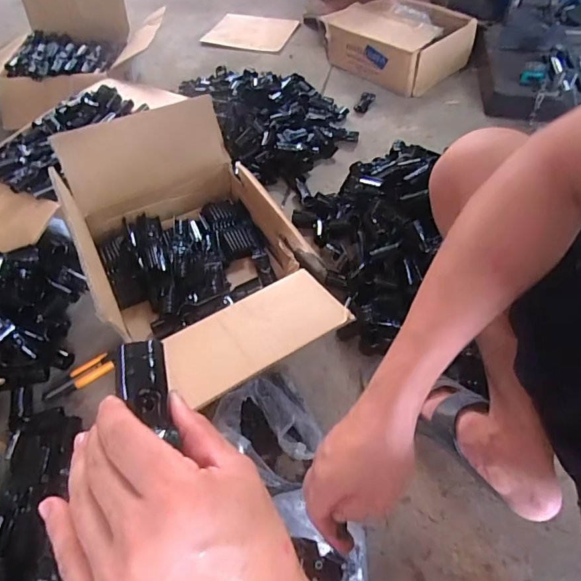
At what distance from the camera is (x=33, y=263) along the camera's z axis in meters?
0.81

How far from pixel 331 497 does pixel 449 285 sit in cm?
20.7

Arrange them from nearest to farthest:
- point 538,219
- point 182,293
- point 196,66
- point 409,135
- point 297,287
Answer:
1. point 538,219
2. point 297,287
3. point 182,293
4. point 409,135
5. point 196,66

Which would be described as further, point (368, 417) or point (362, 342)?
point (362, 342)

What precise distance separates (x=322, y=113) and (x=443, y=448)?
34.21 inches

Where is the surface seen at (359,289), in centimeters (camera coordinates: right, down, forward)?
(11.7, -0.7, 79.3)

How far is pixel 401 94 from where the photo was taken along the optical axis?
49.94 inches

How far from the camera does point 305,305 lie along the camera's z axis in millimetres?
703

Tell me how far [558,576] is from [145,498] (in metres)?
0.65

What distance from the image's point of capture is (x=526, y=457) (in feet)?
1.98

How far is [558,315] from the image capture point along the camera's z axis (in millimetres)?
464

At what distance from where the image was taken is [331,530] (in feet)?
1.41

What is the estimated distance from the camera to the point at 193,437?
272mm

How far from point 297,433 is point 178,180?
0.50 metres

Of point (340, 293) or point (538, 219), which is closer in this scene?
point (538, 219)

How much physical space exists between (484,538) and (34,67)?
1497mm

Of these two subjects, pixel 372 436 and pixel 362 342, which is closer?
pixel 372 436

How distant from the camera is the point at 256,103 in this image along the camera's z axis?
113.0 centimetres

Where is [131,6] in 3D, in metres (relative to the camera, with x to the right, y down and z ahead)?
(-0.723, -1.288, 1.881)

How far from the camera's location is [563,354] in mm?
463

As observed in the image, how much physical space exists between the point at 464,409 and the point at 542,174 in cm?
42.0

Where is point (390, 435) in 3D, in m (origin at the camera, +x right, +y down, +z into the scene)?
(0.079, 0.114, 0.383)

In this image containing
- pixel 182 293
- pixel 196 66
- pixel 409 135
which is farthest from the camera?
pixel 196 66
